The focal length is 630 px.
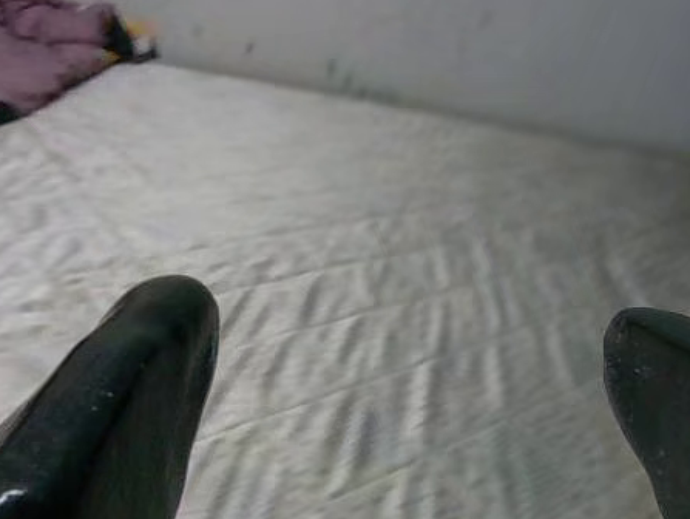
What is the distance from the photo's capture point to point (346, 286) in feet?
2.412

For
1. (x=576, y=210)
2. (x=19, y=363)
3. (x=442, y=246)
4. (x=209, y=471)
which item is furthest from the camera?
(x=576, y=210)

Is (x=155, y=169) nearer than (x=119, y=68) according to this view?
Yes

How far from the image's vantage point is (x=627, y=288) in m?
0.813

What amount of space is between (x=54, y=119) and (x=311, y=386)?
0.763 m

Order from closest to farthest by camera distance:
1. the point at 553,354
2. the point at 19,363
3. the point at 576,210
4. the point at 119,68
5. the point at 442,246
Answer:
1. the point at 19,363
2. the point at 553,354
3. the point at 442,246
4. the point at 576,210
5. the point at 119,68

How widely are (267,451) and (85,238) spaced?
0.399m

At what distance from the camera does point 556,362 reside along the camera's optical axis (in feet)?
2.162

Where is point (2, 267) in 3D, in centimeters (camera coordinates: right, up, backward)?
(-37.0, -1.0, -69.7)

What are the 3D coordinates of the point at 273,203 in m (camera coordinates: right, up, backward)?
(-0.101, 0.080, -0.904)

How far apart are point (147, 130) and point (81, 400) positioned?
1095 millimetres

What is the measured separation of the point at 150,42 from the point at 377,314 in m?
1.032

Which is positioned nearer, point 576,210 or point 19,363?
point 19,363

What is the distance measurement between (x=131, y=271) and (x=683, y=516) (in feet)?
2.290

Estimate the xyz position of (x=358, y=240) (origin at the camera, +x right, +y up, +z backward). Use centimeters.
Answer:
(1.9, 2.5, -83.7)

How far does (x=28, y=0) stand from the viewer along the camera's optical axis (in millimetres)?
1397

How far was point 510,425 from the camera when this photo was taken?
0.566m

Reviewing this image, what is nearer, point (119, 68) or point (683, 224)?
point (683, 224)

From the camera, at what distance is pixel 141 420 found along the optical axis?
71 millimetres

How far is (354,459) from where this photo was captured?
1.676 ft

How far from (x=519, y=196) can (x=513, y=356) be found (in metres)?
0.436

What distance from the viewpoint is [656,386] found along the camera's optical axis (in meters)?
0.085

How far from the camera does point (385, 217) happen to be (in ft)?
2.971
